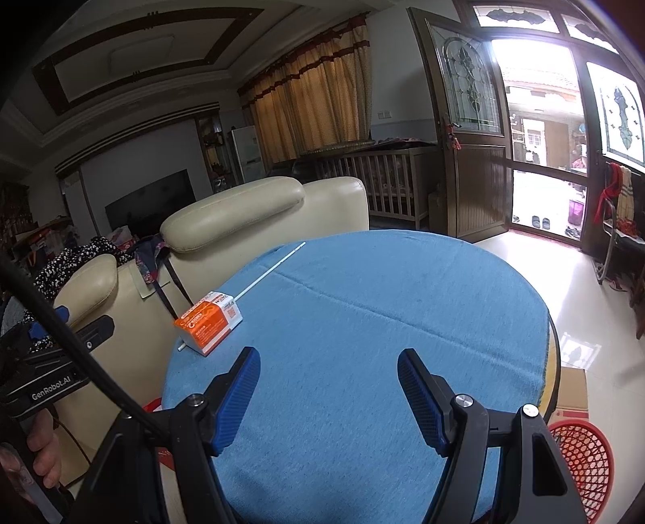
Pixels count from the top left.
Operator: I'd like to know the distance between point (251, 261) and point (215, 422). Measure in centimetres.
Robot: 79.6 centimetres or so.
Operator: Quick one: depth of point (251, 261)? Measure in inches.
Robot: Depth: 32.3 inches.
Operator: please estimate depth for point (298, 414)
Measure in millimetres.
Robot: Roughly 324 millimetres.
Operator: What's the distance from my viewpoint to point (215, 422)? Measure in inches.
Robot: 2.6 inches or so.
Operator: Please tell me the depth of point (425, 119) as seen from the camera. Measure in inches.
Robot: It's about 81.3 inches away.
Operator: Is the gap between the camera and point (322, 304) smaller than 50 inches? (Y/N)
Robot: Y
